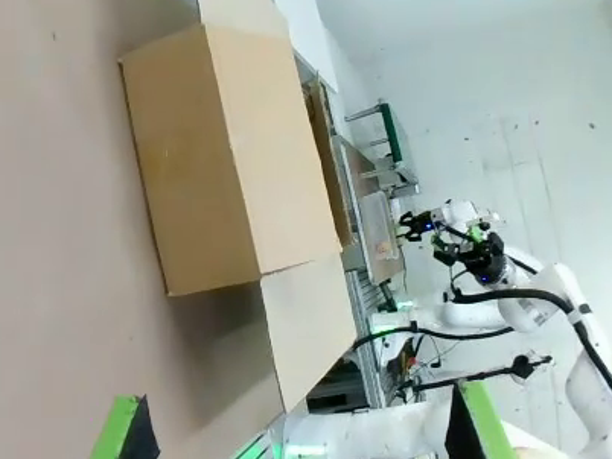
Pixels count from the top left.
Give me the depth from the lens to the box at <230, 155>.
48.5 cm from the camera.
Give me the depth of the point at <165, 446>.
45.4 cm from the camera.
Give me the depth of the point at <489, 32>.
325.3 cm from the camera.
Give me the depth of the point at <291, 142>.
58.3 cm from the camera.
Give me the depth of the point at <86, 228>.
42.3 cm from the camera.
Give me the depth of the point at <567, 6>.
300.1 cm from the camera.
